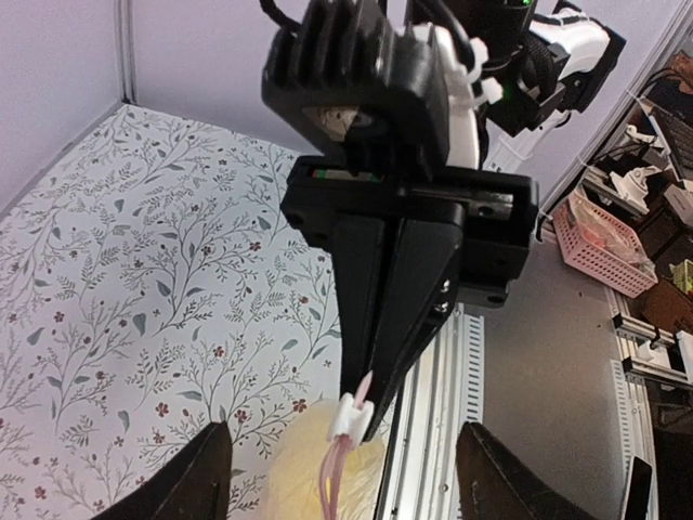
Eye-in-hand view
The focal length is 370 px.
(1) In this picture, how far from the camera is the point at (293, 354)? Measure in mm. Roughly is fine. Return JSON.
Solution: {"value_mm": 467}
(2) Checking: how far is the point at (413, 459) from my camera right now? Measure in mm. Roughly is fine. Return JSON.
Solution: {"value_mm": 413}
(3) Find which of the point at (36, 334) and the point at (665, 246) lies farther from the camera. Return JSON.
Solution: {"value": "point at (665, 246)"}
(4) please estimate depth for the point at (222, 309)
Measure in mm. Roughly is fine. Return JSON.
Solution: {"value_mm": 478}
(5) quick q: the point at (263, 424) farther from cam than the point at (375, 179)? Return JSON.
Solution: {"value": true}
(6) In three-dimensional space, how far apart are the point at (263, 424) and the point at (375, 179)? Measure in mm. Roughly is fine. Return JSON.
Solution: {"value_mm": 367}
(7) How far off is the point at (293, 354) from the point at (36, 334)? Measure in mm. Roughly is fine. Return JSON.
Solution: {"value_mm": 364}
(8) The point at (222, 309) from the point at (413, 459), distance? Measure in mm. Roughly is fine. Return JSON.
Solution: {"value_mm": 320}
